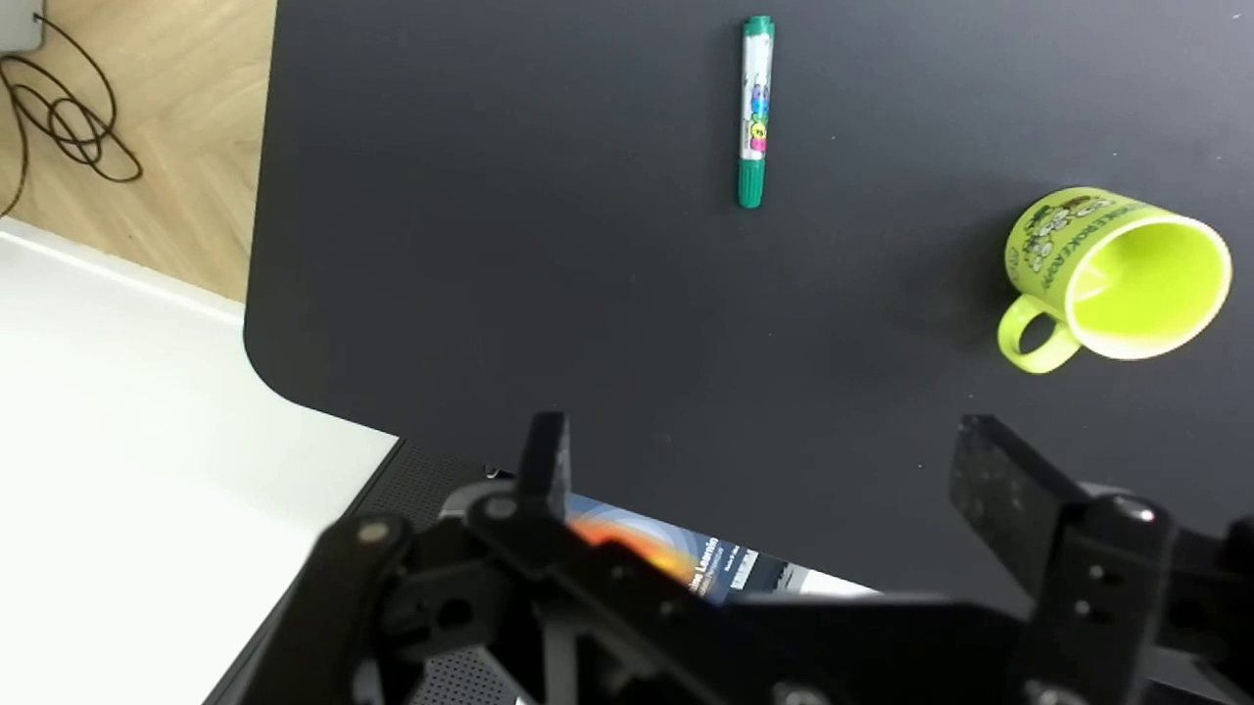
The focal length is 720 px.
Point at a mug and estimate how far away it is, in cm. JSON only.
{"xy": [1117, 279], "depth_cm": 48.5}
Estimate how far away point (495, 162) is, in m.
0.510
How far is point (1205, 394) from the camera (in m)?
0.533
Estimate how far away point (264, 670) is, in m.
0.082
